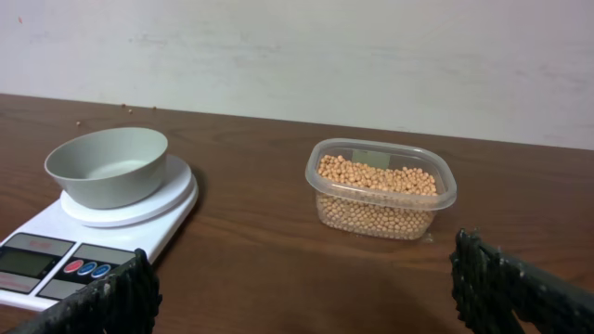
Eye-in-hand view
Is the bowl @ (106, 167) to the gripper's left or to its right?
left
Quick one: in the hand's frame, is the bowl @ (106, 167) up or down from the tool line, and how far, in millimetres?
86 millimetres down
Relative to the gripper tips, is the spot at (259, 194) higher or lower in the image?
higher
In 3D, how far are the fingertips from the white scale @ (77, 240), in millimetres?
300 millimetres
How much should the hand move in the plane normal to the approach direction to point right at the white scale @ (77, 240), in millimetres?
218 millimetres to the left, 121 millimetres down
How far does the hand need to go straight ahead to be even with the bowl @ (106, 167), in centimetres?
26.4 centimetres
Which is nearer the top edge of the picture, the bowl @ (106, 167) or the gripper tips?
the bowl @ (106, 167)
